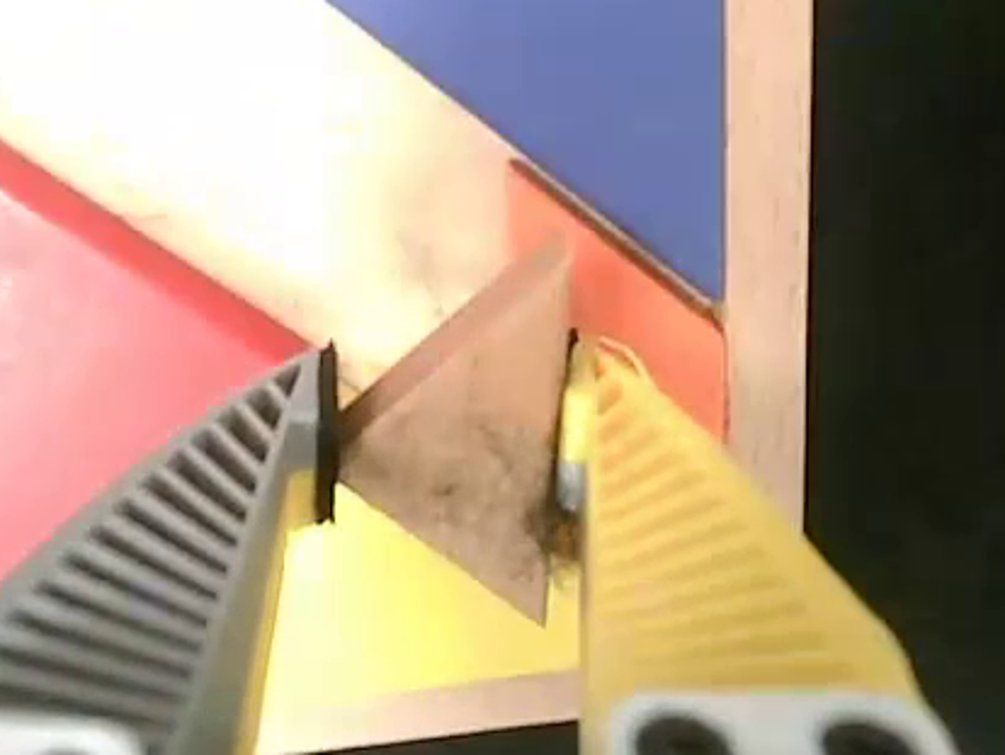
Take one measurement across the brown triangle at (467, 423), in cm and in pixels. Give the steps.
Real size ≈ 2.3 cm
Edges: (341, 414), (556, 431)
Size in pixels = √((556 - 341)² + (431 - 414)²) = 216 px
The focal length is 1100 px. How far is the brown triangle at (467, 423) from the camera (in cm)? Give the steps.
Distance from the camera = focal length · real size / size in pixels = 1100 · 2.3 / 216 = 11.7 cm
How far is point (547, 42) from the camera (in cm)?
12.0
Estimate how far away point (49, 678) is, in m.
0.081
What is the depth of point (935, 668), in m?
0.161
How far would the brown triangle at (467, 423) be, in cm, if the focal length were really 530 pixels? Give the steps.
Distance from the camera = focal length · real size / size in pixels = 530 · 2.3 / 216 = 5.6 cm
